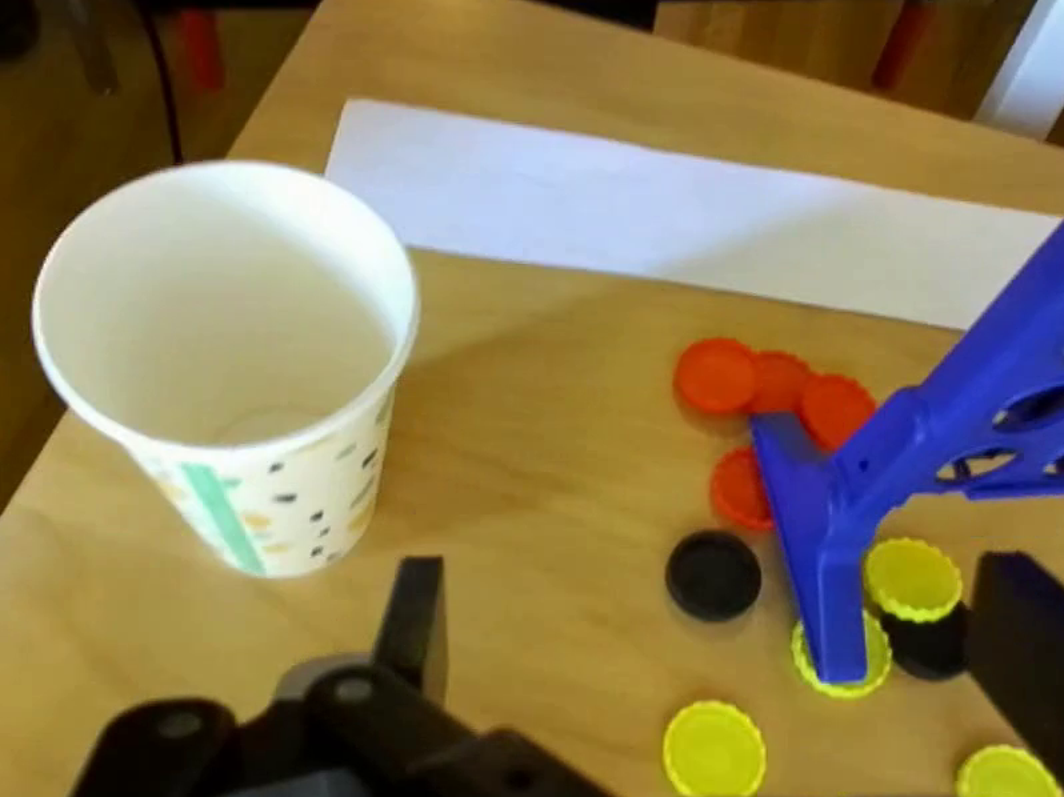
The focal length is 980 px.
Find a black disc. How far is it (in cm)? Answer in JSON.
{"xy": [714, 577], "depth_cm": 32.1}
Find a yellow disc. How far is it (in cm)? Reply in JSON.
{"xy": [714, 751], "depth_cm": 29.7}
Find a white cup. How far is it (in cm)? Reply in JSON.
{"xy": [224, 368], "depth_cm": 29.5}
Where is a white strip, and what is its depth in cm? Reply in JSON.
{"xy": [683, 215], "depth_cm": 40.3}
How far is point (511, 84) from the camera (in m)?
0.431
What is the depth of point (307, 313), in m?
0.282
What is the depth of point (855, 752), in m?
0.302
